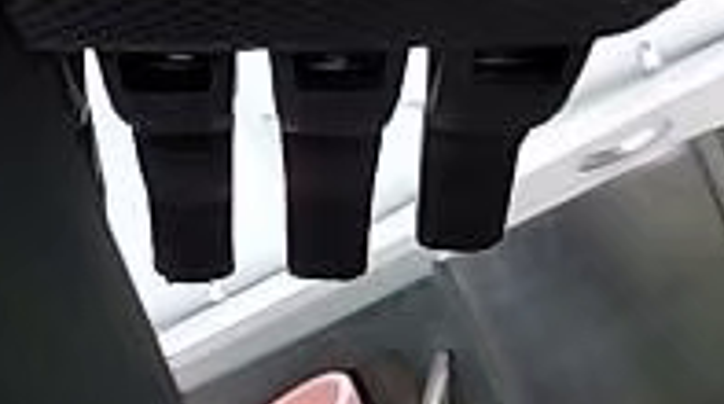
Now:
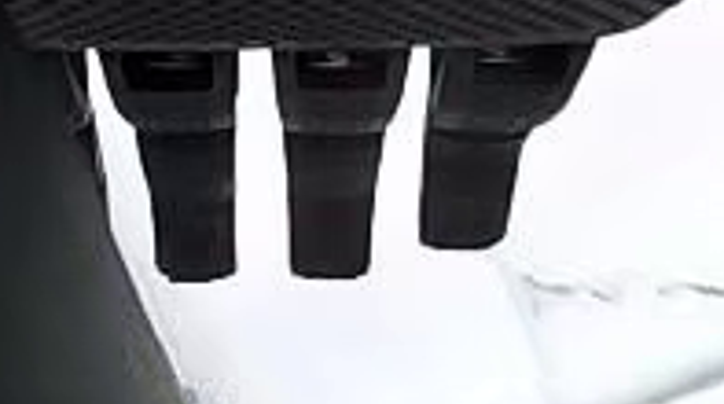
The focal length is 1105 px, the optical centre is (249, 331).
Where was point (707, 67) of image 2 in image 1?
out of view
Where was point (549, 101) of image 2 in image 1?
on the gripper
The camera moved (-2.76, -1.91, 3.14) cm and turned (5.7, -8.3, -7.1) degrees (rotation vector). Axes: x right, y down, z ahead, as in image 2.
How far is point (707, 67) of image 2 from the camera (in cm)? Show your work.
Match in image 1: out of view, so can't triangulate
Estimated depth ≈ 41.2 cm
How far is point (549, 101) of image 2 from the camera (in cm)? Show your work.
Match in image 1: it moves with the camera, so can't triangulate
Estimated depth ≈ 12.0 cm
